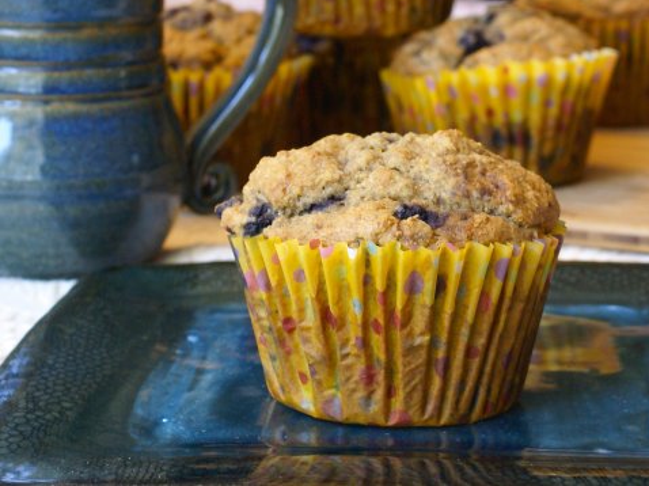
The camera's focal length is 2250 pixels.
**What's the distance from my viewpoint to the crumbly muffin crust at pixel (x=391, y=193)?**
About 0.486 m.

**Could you tell me how far apart the muffin at pixel (x=394, y=274) and the dark blueberry at pixel (x=420, y=213) really are?**
About 0.016 m.

**Work out whether the mug handle or the muffin at pixel (x=394, y=274) is the more distant one.**
The mug handle.

